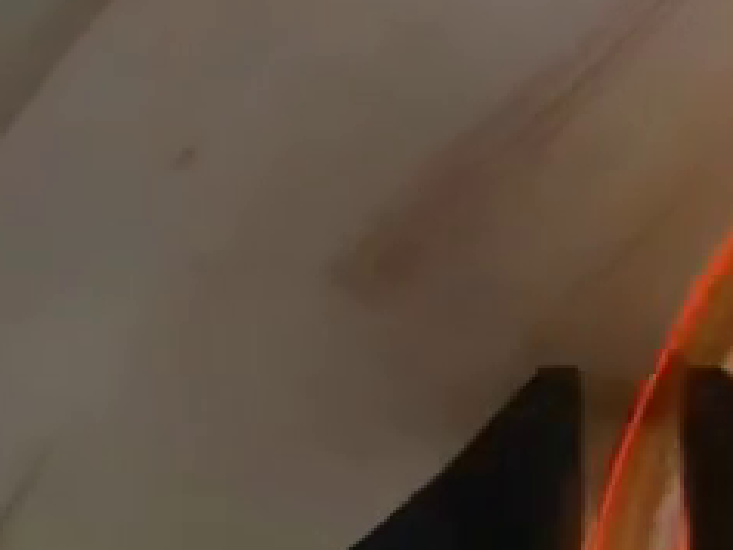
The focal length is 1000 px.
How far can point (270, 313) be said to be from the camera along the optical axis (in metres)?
0.102

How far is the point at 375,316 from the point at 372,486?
1.9 cm

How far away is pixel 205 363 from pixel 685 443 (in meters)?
0.048

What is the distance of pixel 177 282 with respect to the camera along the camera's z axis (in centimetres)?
10.0

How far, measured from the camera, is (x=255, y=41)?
93 mm

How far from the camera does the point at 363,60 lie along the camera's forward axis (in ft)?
0.311

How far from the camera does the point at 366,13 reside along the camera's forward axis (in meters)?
0.093

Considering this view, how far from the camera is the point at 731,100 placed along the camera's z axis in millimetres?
99

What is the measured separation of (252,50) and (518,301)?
3.6 centimetres

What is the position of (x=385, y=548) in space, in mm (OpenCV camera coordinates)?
(1, 18, 67)

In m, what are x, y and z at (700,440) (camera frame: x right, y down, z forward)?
(0.031, 0.015, 0.090)

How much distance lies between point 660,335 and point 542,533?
4.4 centimetres

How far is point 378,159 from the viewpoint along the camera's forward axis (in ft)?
0.321

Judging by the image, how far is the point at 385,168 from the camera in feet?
0.322

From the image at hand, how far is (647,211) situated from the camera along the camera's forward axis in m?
0.102

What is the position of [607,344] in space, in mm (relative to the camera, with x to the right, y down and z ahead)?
(26, 8, 106)

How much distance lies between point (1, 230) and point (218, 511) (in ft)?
0.114

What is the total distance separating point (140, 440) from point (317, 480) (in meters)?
0.018
